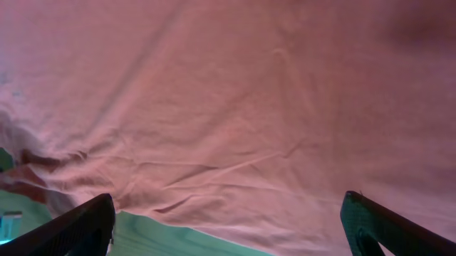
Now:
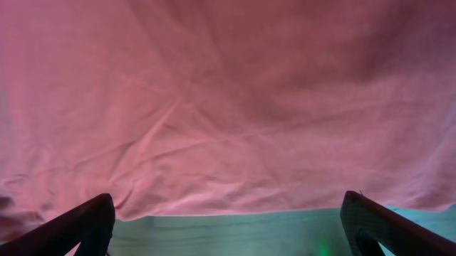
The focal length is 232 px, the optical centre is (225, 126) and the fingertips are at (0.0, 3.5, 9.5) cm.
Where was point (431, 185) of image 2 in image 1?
out of view
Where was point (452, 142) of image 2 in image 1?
out of view
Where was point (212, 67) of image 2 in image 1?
[321, 143]
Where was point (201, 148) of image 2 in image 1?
[273, 194]
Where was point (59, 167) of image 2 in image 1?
[125, 158]
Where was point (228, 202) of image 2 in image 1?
[272, 242]
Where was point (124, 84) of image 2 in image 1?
[235, 124]
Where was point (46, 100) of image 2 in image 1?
[153, 109]
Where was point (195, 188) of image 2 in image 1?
[247, 221]
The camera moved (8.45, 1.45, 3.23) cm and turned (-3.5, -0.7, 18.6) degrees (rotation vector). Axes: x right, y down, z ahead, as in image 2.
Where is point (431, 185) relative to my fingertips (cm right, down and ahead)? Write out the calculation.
In image 1: out of view, so can't triangulate
Estimated depth ≈ 15.7 cm
Right of the camera ≈ 14.1 cm
Down from the camera ≈ 4.0 cm
From the fingertips = (right, down, depth) - fingertips = (14.1, 4.0, 15.7) - (0.0, 3.5, 9.5) = (14.1, 0.5, 6.2) cm
Would the fingertips close on that exact spot? no
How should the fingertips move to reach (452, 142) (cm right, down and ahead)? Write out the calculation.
In image 1: out of view, so can't triangulate
Estimated depth ≈ 13.7 cm
Right of the camera ≈ 13.6 cm
Down from the camera ≈ 0.9 cm
From the fingertips = (right, down, depth) - fingertips = (13.6, 0.9, 13.7) - (0.0, 3.5, 9.5) = (13.6, -2.6, 4.2) cm
Would the fingertips close on that exact spot? no
